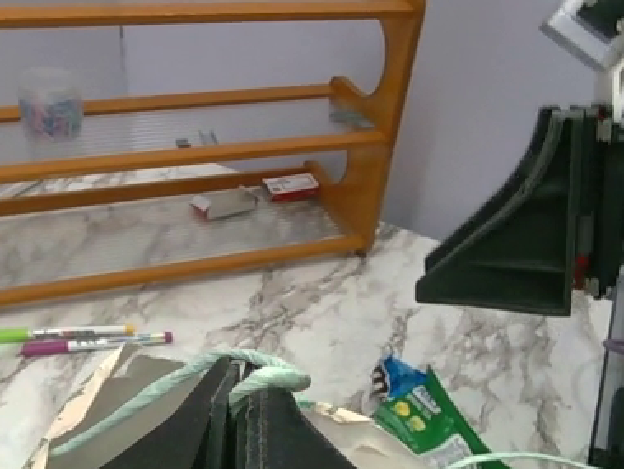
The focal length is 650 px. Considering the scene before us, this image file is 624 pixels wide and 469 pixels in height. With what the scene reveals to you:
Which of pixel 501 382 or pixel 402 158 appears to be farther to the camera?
pixel 402 158

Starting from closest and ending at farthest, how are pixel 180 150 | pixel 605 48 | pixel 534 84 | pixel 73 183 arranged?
pixel 605 48
pixel 180 150
pixel 534 84
pixel 73 183

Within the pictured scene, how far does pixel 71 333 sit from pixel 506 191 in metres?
0.444

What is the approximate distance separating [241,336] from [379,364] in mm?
148

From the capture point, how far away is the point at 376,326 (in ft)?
2.249

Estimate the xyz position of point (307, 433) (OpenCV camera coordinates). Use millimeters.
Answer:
(-1, 30, 94)

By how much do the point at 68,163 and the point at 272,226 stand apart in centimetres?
29.9

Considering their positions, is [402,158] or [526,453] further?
[402,158]

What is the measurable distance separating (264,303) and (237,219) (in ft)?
0.535

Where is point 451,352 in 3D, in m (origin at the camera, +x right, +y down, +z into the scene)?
(0.144, 0.123, 0.669)

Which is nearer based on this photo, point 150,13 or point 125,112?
point 150,13

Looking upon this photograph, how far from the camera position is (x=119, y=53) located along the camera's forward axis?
37.86 inches

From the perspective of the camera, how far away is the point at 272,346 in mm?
640

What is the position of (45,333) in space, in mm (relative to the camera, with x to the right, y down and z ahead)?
(-258, 95, 604)

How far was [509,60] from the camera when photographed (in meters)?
0.748

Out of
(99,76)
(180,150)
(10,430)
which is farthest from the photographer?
(99,76)

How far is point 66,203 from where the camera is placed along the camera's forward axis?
78.2 centimetres

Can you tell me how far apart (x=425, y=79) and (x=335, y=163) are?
14.8cm

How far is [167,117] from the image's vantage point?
0.693m

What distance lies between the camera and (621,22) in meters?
0.319

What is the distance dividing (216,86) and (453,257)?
0.660 meters

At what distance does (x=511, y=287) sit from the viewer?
34.3 centimetres

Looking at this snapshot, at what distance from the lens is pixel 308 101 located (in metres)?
0.780
